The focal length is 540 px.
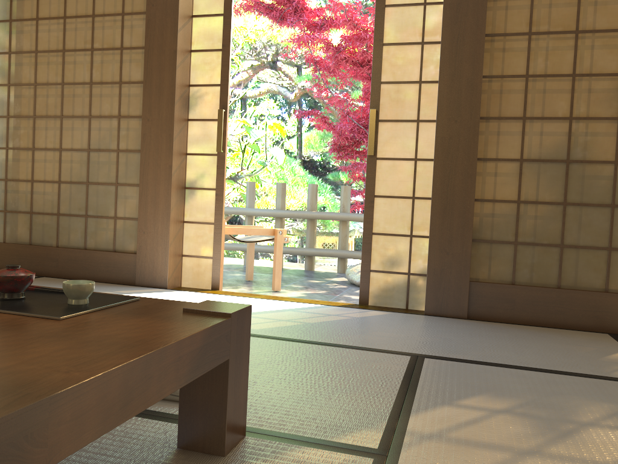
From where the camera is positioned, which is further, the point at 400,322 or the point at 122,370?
the point at 400,322

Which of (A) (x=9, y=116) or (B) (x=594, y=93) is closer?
(B) (x=594, y=93)

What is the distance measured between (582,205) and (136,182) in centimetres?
299

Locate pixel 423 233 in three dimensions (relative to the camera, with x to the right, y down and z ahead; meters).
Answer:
(0.75, 0.01, 3.50)

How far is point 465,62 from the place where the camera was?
10.5 ft

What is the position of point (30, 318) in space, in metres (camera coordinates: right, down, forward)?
(-0.60, 0.19, 1.16)

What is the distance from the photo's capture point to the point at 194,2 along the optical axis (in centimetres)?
390

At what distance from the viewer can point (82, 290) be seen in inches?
50.6

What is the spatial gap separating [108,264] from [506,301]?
9.14 ft

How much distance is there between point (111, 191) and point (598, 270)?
3.33 meters

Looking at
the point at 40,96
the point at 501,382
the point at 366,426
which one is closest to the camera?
the point at 366,426

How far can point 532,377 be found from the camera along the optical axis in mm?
2086

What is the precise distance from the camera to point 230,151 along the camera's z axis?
32.0ft

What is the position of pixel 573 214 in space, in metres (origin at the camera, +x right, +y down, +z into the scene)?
(1.56, -0.10, 3.15)

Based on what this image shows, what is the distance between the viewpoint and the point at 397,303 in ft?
11.7

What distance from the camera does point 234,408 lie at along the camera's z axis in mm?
1327

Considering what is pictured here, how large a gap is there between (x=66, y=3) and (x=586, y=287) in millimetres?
4141

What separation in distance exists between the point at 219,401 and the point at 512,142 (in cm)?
259

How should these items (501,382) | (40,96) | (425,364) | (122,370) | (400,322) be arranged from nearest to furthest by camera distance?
1. (122,370)
2. (501,382)
3. (425,364)
4. (400,322)
5. (40,96)

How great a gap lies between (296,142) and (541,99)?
6879 millimetres

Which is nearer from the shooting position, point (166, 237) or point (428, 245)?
point (428, 245)

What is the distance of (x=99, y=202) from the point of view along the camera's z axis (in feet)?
13.2

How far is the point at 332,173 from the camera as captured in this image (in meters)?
9.81
